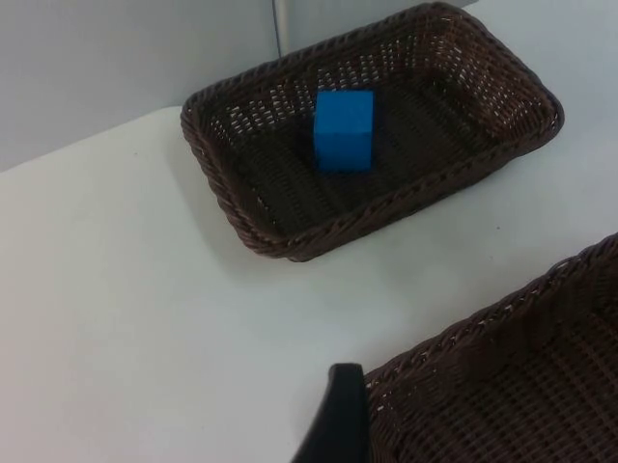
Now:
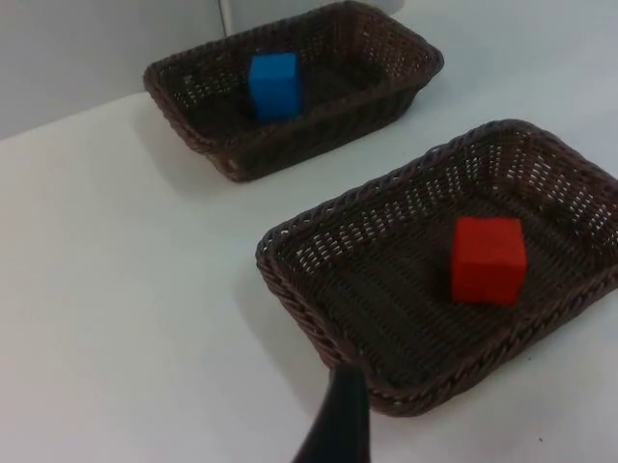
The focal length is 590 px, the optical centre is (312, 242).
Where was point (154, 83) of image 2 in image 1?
[196, 131]
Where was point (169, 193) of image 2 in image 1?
[213, 269]
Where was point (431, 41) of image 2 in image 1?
[531, 47]
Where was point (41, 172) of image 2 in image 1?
[59, 224]
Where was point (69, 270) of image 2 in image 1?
[98, 380]
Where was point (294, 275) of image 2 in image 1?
[375, 440]
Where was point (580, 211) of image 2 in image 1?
out of view
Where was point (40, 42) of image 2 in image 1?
[50, 63]
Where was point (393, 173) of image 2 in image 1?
[502, 303]
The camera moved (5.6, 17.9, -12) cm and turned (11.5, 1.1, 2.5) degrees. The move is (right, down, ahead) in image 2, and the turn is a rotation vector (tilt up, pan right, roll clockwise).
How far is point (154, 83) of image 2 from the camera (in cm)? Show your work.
Same point in image 1: (196, 131)
Lens distortion: small
Corrected for the turn = (196, 131) rotated by (-11.5, -1.1, -2.5) degrees = (184, 256)
Parallax in y = 256 - 83 = 173 px
Pixels from centre = 256 - 242 = 14 px
Depth = (focal length * move down - pixels from centre * move ahead) / parallax = (590 * 17.9 - 14 * (-12)) / 173 = (10561 - (-168)) / 173 = 10729 / 173 = 62.0 cm
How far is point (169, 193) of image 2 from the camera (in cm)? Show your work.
Same point in image 1: (213, 269)
Lens distortion: small
Corrected for the turn = (213, 269) rotated by (-11.5, -1.1, -2.5) degrees = (202, 395)
Parallax in y = 395 - 193 = 202 px
Pixels from centre = 395 - 242 = 153 px
Depth = (focal length * move down - pixels from centre * move ahead) / parallax = (590 * 17.9 - 153 * (-12)) / 202 = (10561 - (-1836)) / 202 = 12397 / 202 = 61.4 cm
